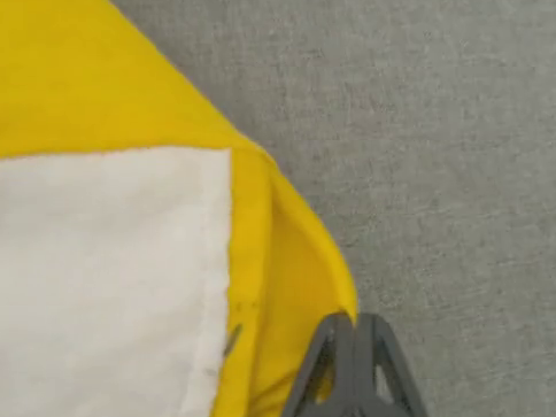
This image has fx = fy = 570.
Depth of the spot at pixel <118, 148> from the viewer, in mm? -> 113 millimetres or so.
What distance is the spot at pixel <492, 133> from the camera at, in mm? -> Its depth is about 168 millimetres.
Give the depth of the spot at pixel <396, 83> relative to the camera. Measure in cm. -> 16.9 centimetres, roughly.
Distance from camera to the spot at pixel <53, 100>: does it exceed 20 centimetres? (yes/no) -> No
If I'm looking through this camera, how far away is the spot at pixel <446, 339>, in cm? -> Close to 14.4 centimetres.
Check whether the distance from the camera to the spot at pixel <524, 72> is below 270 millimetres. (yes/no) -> Yes
